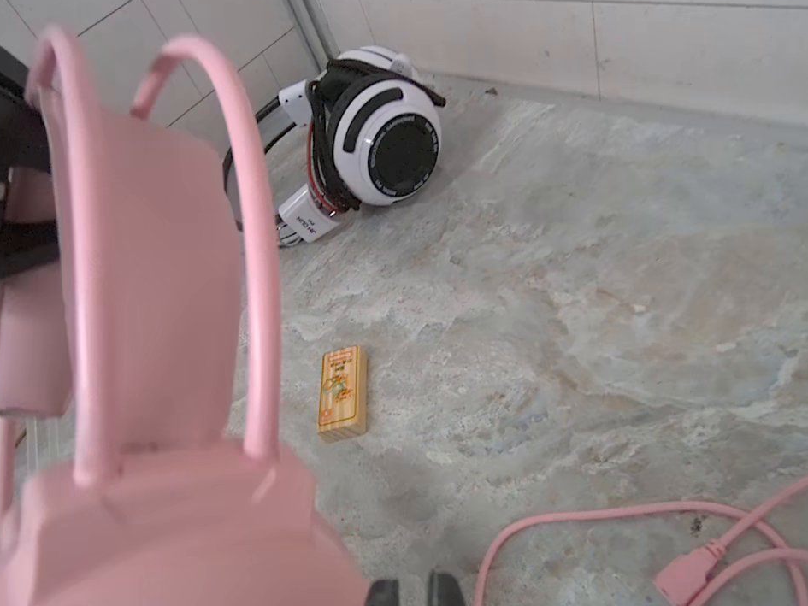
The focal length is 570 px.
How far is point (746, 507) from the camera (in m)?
0.276
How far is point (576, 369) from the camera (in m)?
0.353
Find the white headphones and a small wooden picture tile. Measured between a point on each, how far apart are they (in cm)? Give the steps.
White headphones: pixel (391, 144), depth ≈ 45.8 cm
Small wooden picture tile: pixel (344, 396), depth ≈ 38.0 cm
Difference in the image plane ≈ 17.5 cm
Depth difference = 45.8 - 38.0 = 7.8 cm
Straight-line distance = sqrt(difference in the image plane^2 + depth difference^2) = sqrt(17.5^2 + 7.8^2) = 19.2 cm
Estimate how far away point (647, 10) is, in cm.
46.4
